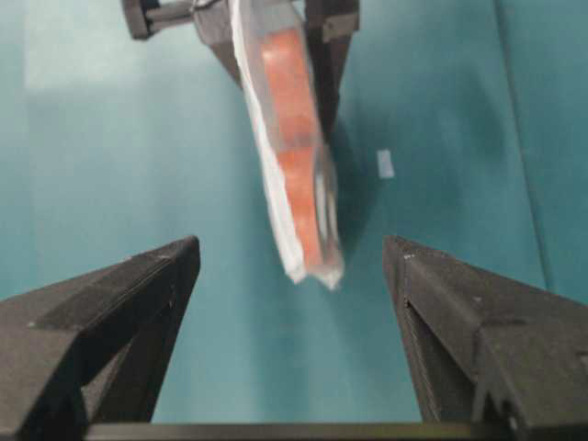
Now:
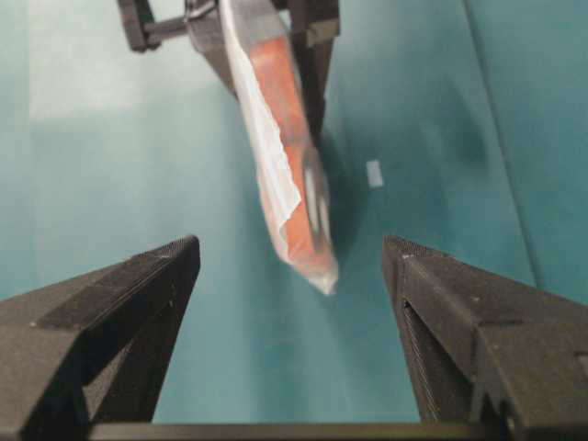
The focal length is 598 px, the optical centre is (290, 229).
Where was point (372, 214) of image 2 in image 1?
[382, 207]
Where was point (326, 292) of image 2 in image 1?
[331, 287]
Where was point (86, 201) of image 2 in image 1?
[85, 181]
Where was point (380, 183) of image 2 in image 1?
[391, 175]
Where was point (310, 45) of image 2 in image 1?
[325, 40]
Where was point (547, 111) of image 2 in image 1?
[570, 104]
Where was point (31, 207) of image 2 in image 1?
[28, 185]
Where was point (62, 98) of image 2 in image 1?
[58, 69]
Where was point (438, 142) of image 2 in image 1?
[454, 133]
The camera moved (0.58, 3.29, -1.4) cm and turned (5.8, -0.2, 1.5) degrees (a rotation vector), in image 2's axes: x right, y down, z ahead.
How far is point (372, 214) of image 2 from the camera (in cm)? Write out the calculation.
In image 1: (382, 207)
Lens distortion: small
Without the rotation = (382, 207) rotated by (-5.8, 0.2, -1.5) degrees = (384, 265)
Shift in y = 265 - 214 = 51 px
Pixels from centre = 265 - 229 = 36 px
Depth = (focal length · move down - pixels from centre · move ahead) / shift = (598 · 3.29 - 36 · (-1.4)) / 51 = (1967.42 - (-50.4)) / 51 = 2017.82 / 51 = 39.6 cm
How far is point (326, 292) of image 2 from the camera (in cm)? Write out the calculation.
In image 1: (331, 287)
Lens distortion: small
Without the rotation = (331, 287) rotated by (-5.8, 0.2, -1.5) degrees = (336, 348)
Shift in y = 348 - 292 = 56 px
Pixels from centre = 348 - 229 = 119 px
Depth = (focal length · move down - pixels from centre · move ahead) / shift = (598 · 3.29 - 119 · (-1.4)) / 56 = (1967.42 - (-166.6)) / 56 = 2134.02 / 56 = 38.1 cm
